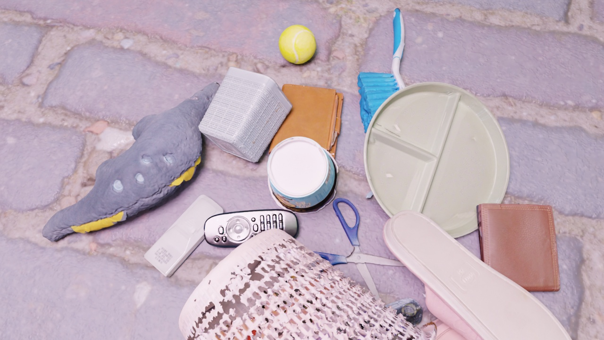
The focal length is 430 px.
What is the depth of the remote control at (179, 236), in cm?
63.2
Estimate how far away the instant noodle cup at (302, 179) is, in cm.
60.2
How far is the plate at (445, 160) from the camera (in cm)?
63.4
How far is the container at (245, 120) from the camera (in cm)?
66.5
